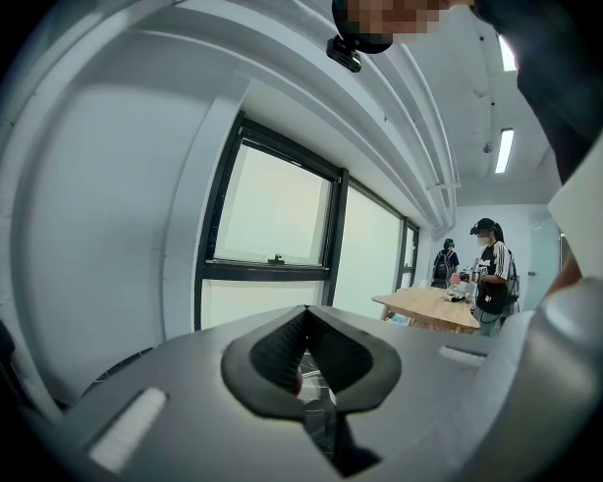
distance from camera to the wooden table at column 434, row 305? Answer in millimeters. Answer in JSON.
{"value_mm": 880}

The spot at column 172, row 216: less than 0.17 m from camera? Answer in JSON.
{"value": false}

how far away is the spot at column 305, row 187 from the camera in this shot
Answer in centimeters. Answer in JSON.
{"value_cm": 104.6}

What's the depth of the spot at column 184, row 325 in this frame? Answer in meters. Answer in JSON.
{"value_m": 0.382}

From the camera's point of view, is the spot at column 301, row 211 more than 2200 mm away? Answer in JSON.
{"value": false}

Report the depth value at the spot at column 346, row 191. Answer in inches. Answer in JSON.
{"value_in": 45.7}

